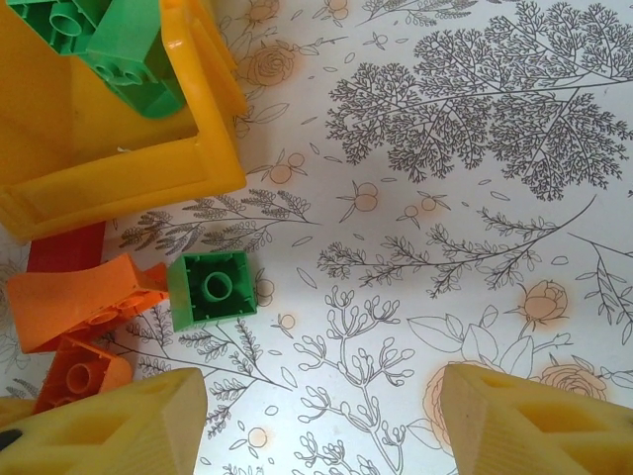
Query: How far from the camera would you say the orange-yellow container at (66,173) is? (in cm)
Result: 17.4 centimeters
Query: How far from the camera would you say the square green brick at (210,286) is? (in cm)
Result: 17.9 centimeters
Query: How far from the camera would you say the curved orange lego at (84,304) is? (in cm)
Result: 17.4 centimeters
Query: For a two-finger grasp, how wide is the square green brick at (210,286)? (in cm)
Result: 3.9 centimeters
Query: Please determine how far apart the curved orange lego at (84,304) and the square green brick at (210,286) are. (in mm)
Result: 57 millimeters
